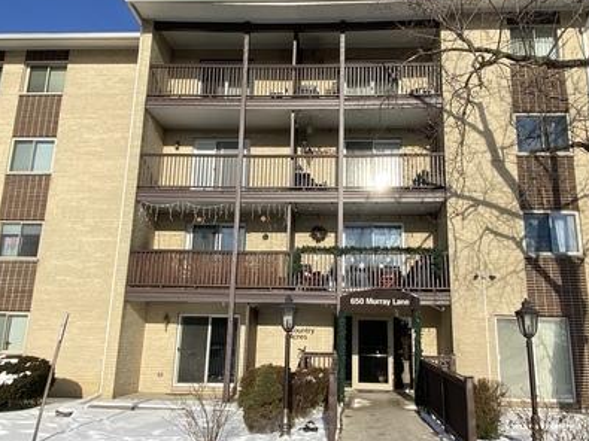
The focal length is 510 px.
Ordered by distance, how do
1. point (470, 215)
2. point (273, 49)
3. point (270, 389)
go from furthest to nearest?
1. point (273, 49)
2. point (470, 215)
3. point (270, 389)

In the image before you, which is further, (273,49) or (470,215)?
(273,49)

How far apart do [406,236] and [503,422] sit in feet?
22.8

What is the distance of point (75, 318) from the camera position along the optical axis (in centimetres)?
1578

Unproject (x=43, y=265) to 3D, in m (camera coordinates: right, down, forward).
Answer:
(-7.86, 1.42, 16.37)

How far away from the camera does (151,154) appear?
16.4 metres

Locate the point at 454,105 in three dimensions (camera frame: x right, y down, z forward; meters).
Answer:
(4.93, -3.57, 15.41)

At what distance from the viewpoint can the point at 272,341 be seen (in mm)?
16184

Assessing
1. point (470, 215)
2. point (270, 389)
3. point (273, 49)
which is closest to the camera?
point (270, 389)

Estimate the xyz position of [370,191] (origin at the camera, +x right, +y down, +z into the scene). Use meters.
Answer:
(2.27, -0.87, 14.97)

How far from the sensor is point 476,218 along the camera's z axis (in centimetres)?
1451

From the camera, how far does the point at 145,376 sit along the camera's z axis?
53.0ft

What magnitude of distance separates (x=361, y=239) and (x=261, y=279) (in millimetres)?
3774

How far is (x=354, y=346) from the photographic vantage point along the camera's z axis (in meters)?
16.0

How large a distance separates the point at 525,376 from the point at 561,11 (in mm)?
10903

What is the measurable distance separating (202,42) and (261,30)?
237cm

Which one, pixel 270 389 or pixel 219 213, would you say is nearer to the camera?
pixel 270 389

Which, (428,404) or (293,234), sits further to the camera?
(293,234)

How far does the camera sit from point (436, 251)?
1448 centimetres

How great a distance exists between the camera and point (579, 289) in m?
13.7

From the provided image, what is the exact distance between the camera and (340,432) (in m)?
9.90

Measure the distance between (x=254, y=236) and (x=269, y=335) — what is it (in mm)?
3258

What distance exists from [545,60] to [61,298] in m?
14.7
